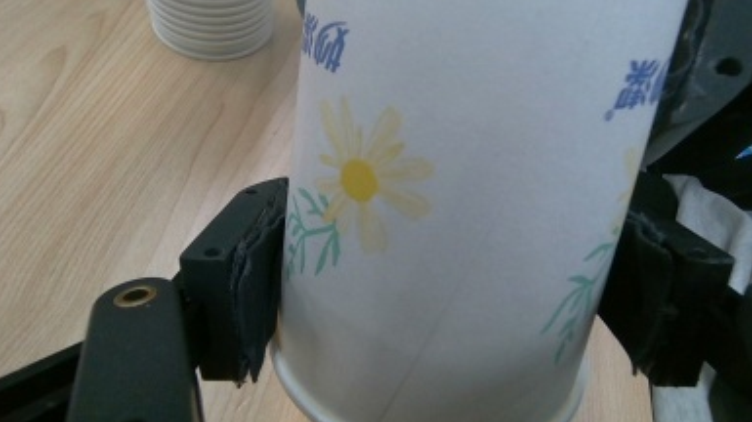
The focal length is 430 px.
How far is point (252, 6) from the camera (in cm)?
24.3
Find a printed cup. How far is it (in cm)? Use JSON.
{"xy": [209, 2], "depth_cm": 22.7}
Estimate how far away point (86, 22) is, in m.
0.25
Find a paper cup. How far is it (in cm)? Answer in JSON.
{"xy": [483, 71], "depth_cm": 4.9}
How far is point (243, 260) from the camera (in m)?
0.07
